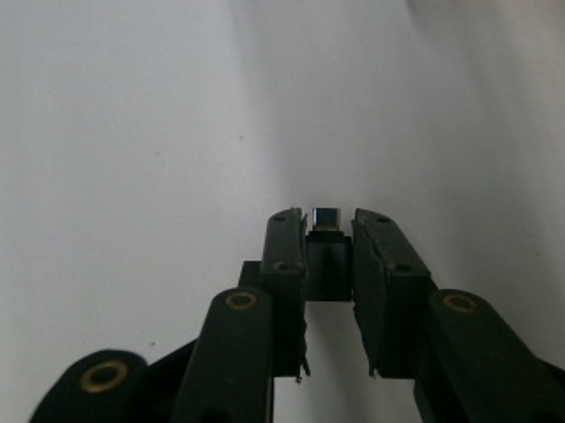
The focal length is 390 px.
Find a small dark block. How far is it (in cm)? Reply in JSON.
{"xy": [327, 256], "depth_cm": 9.1}
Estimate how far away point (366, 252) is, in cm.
8.3
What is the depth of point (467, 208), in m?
0.13
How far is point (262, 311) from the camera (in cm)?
6.5
